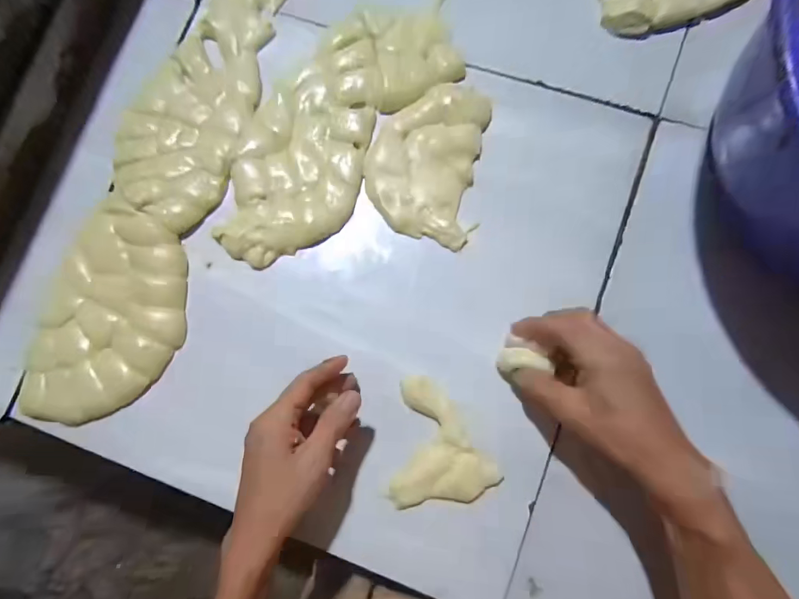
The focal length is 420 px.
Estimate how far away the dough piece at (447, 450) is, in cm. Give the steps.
Edges: (417, 376), (417, 506)
True size ≈ 11.5 cm
Apparent size = 506 - 376 = 130 px
Distance from the camera = focal length * true size / apparent size = 420 * 11.5 / 130 = 37.2 cm
